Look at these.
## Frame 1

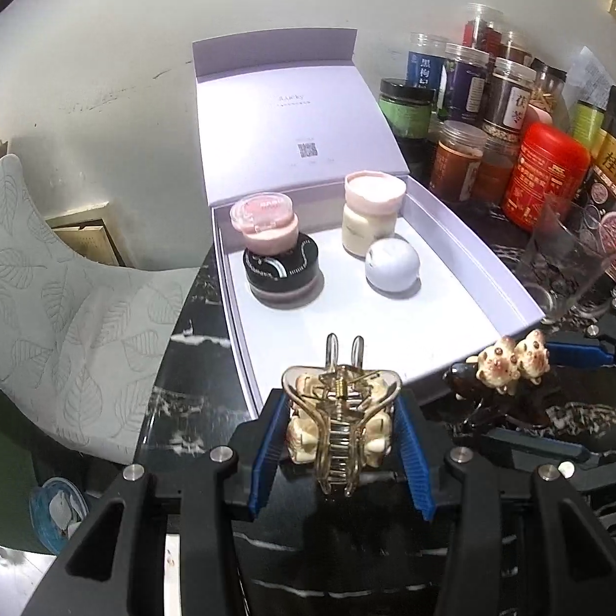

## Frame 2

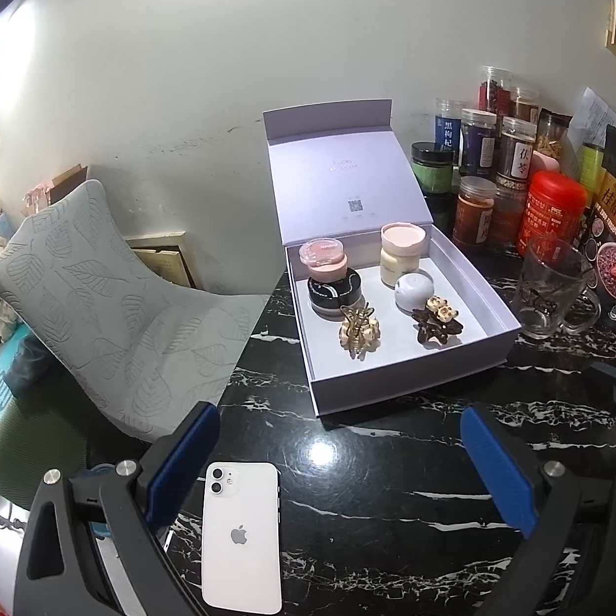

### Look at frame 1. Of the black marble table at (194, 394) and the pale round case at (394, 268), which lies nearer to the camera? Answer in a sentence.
Of the black marble table at (194, 394) and the pale round case at (394, 268), the lower depth value goes to the black marble table.

